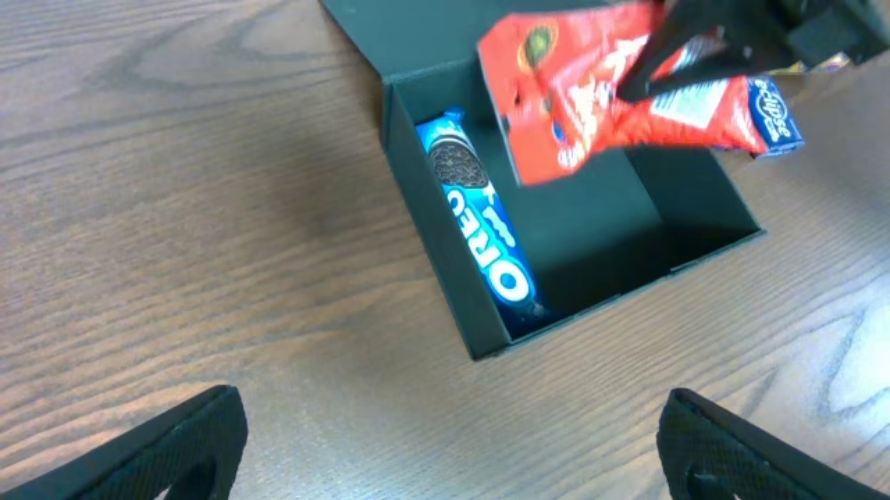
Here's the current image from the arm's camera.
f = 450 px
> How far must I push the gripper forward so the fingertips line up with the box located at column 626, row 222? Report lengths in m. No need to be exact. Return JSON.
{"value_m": 0.27}
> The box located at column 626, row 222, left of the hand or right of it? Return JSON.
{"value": "right"}
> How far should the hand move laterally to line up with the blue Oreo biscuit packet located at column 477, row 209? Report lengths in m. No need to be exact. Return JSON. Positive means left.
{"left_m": -0.02}
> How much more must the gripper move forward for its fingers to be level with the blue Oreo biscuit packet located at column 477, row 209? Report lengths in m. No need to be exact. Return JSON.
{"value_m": 0.22}
